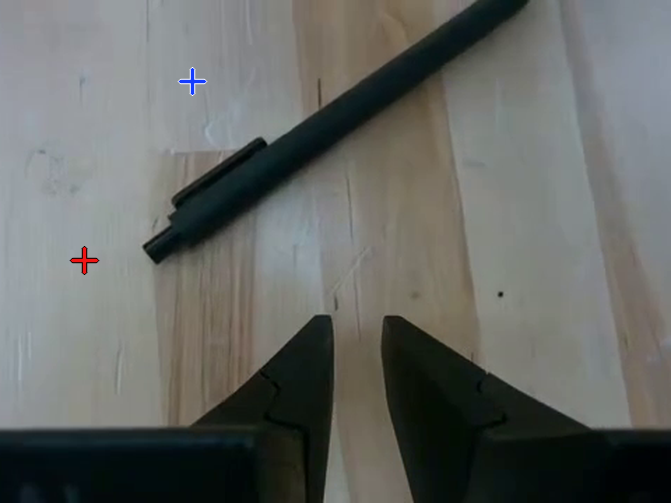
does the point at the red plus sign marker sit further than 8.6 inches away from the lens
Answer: No
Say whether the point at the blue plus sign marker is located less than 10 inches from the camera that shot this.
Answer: Yes
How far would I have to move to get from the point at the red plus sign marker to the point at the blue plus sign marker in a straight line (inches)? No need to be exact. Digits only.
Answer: 2
